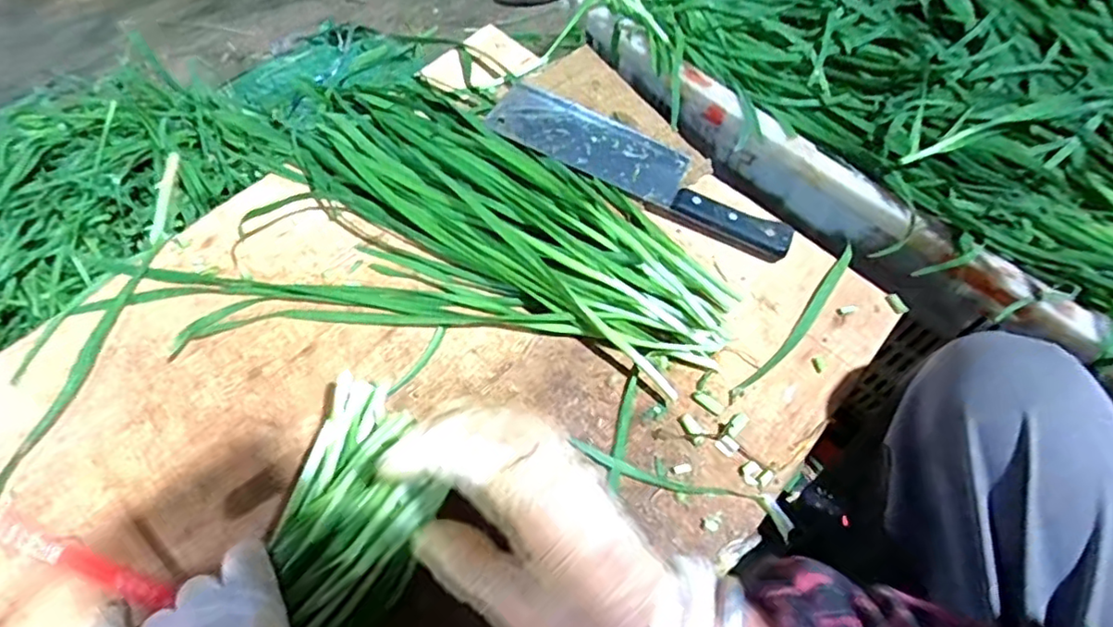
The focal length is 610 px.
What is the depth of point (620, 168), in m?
0.51
